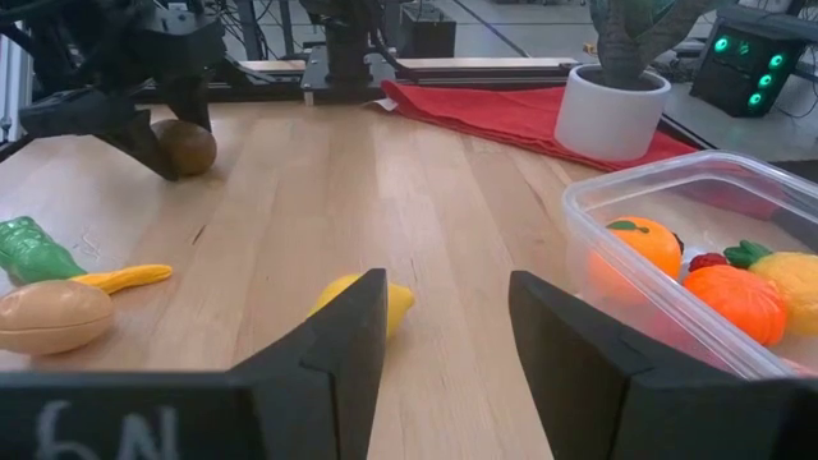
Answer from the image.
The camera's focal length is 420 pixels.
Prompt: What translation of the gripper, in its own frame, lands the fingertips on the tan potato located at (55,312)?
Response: Left by 200 mm, then down by 65 mm, then forward by 94 mm

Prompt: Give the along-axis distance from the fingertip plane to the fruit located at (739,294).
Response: 107 mm

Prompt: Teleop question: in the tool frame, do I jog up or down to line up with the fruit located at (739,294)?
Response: Down

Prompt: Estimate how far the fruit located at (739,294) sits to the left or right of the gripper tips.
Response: Right by 175 mm

